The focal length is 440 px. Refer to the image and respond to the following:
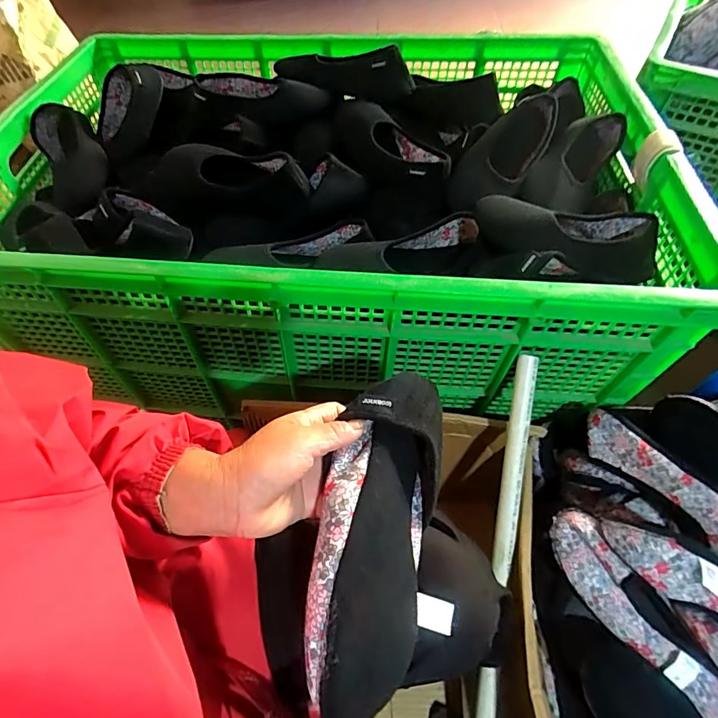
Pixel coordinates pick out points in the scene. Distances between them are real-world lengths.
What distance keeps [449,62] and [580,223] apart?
0.498 metres

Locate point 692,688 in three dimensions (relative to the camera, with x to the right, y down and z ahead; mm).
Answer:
(350, 347, 523)

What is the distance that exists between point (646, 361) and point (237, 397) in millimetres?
580

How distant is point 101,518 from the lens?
9.67 inches

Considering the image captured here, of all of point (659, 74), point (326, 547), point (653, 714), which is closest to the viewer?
point (326, 547)

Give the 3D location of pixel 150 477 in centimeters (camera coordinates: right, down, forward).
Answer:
(-15.3, 8.6, 31.5)

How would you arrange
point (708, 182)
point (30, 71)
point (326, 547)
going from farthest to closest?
point (30, 71) → point (708, 182) → point (326, 547)

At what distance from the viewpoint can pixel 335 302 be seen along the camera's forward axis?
519 mm

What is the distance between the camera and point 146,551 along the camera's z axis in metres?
0.325

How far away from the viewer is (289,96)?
0.709 metres

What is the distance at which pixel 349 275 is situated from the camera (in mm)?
483

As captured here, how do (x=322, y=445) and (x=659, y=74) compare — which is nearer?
(x=322, y=445)

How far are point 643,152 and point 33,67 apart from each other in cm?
141.4

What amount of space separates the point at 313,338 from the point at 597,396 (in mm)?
422

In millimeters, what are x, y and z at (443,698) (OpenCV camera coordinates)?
(123, 516, 721)

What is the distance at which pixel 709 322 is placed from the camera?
1.660 feet

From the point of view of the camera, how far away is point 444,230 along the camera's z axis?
0.617 metres

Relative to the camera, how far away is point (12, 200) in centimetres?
67.6

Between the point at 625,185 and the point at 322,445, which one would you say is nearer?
the point at 322,445

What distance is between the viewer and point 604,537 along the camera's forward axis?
54.5 centimetres

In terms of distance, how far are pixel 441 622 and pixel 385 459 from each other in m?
0.126

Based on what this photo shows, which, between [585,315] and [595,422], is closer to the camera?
[585,315]

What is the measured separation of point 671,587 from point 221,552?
0.471 m
